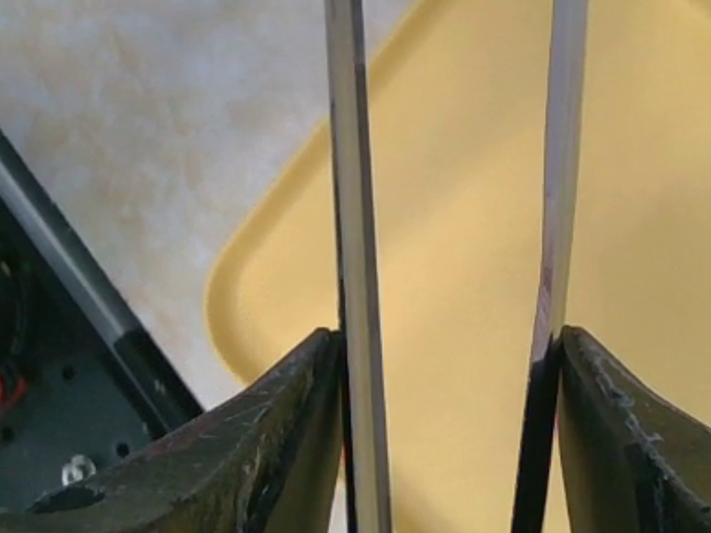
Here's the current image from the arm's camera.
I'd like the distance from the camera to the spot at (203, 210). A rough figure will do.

It's roughly 34 centimeters from the lens.

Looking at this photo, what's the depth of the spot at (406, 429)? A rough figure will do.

About 30 centimeters.

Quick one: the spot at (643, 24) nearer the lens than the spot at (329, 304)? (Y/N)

Y

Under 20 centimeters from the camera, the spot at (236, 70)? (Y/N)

N

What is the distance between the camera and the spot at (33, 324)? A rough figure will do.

Its depth is about 35 centimeters.

